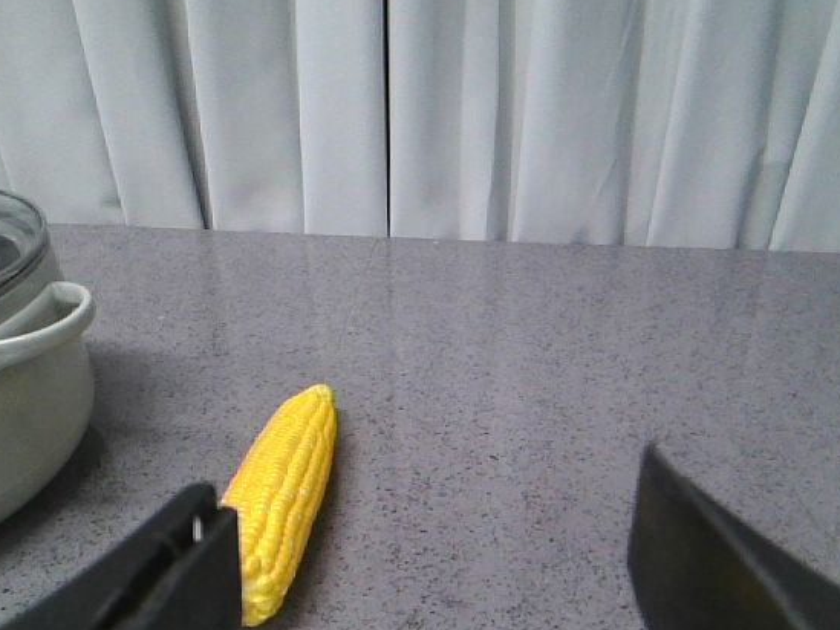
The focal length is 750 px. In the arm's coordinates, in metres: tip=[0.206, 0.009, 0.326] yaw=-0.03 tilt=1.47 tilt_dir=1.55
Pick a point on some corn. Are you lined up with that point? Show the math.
Corn: pixel (276, 488)
Spot straight below the gripper: below the image
Gap right in the image ≈ -0.081 m
Gap up in the image ≈ 0.209 m
Image right, in the arm's axes = (cos(yaw), sin(yaw)) = (cos(-0.03), sin(-0.03)) = (1.000, -0.030)
Image up, in the arm's axes = (-sin(yaw), cos(yaw)) = (0.030, 1.000)
Move = gap right × image right + gap up × image up = -0.081 × (1.000, -0.030) + 0.209 × (0.030, 1.000) = (-0.075, 0.211) m
Target = tip + move = (0.206, 0.009) + (-0.075, 0.211) = (0.131, 0.220) m
Distance to move = √((-0.075)² + 0.211²) = 0.224 m
Lined up (within 0.02 m)? 0.224 ≥ 0.02, so no
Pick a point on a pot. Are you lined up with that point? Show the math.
Pot: pixel (11, 369)
Spot straight below the gripper: below the image
Gap right in the image ≈ -0.206 m
Gap up in the image ≈ 0.230 m
Image right, in the arm's axes = (cos(yaw), sin(yaw)) = (cos(-0.03), sin(-0.03)) = (1.000, -0.030)
Image up, in the arm's axes = (-sin(yaw), cos(yaw)) = (0.030, 1.000)
Move = gap right × image right + gap up × image up = -0.206 × (1.000, -0.030) + 0.230 × (0.030, 1.000) = (-0.199, 0.236) m
Target = tip + move = (0.206, 0.009) + (-0.199, 0.236) = (0.007, 0.245) m
Distance to move = √((-0.199)² + 0.236²) = 0.309 m
Lined up (within 0.02 m)? 0.309 ≥ 0.02, so no
